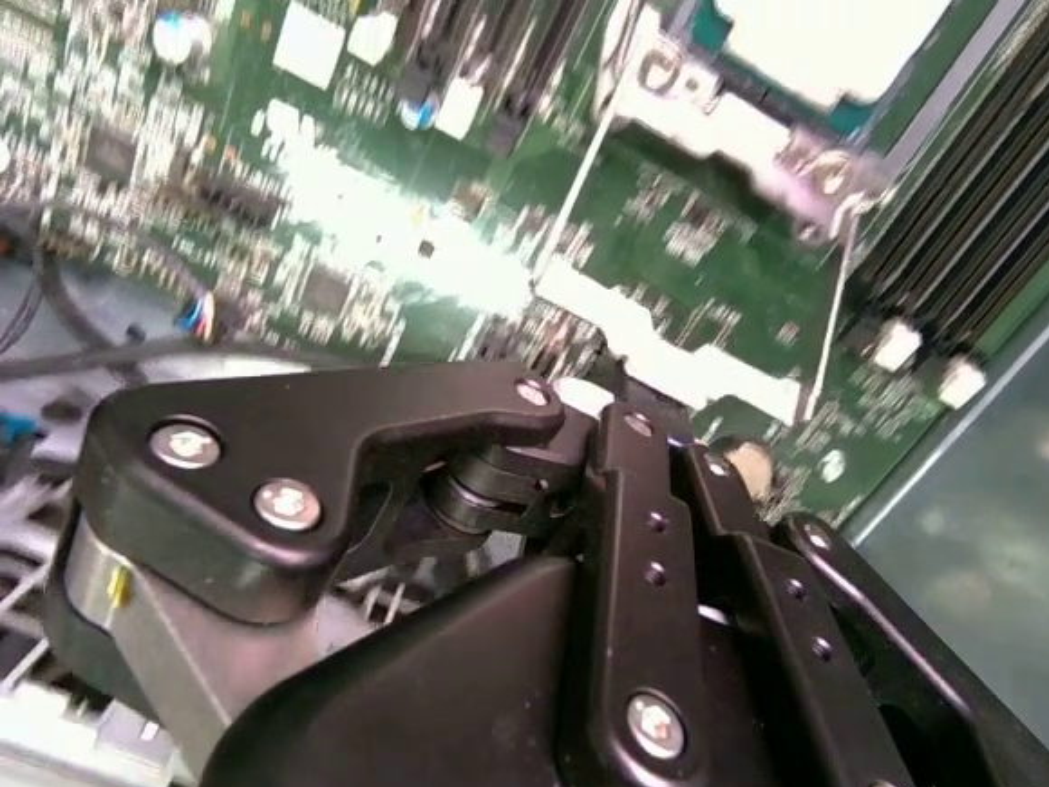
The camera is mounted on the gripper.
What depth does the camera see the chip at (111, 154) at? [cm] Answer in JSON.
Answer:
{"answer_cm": 17}
